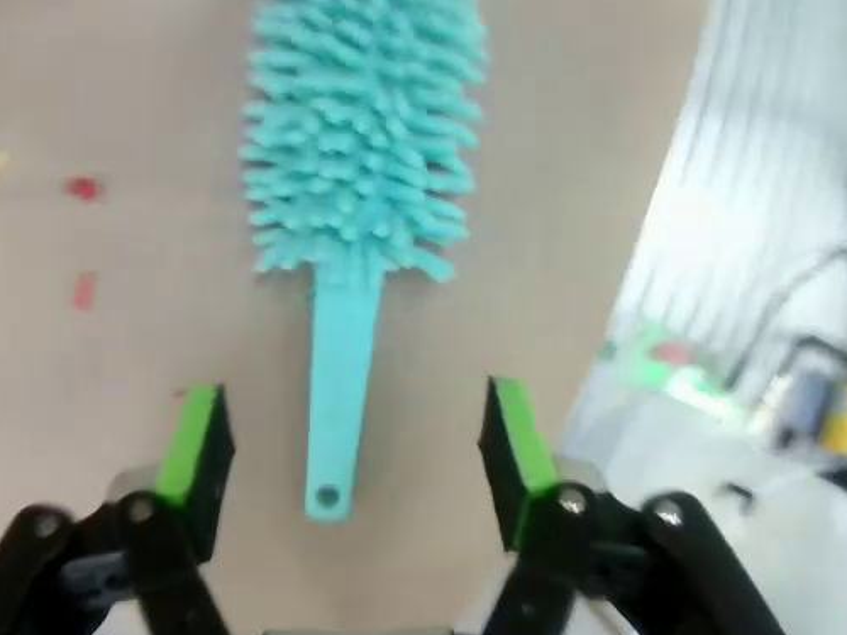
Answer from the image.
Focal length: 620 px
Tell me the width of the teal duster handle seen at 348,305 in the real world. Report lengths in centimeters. Approx. 2.8 cm
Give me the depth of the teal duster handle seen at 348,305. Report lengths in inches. Approx. 11.9 in
